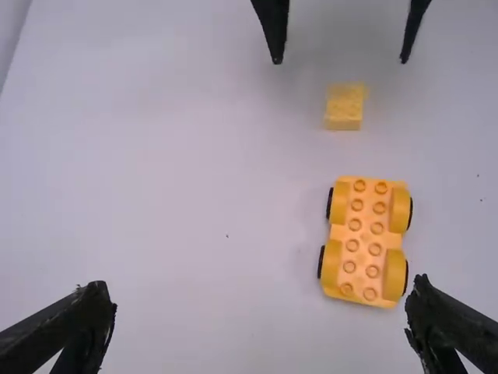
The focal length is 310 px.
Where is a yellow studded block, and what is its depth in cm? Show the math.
Location: (346, 97)
Edge pixels: (342, 129), (349, 84)
Size in pixels = √((349 − 342)² + (129 − 84)²) = 46 px
Real size ≈ 4.3 cm
Distance from the camera = focal length × real size / size in pixels = 310 × 4.3 / 46 = 29.0 cm
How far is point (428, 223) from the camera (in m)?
0.24
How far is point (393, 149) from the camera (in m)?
0.26
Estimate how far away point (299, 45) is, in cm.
32.4
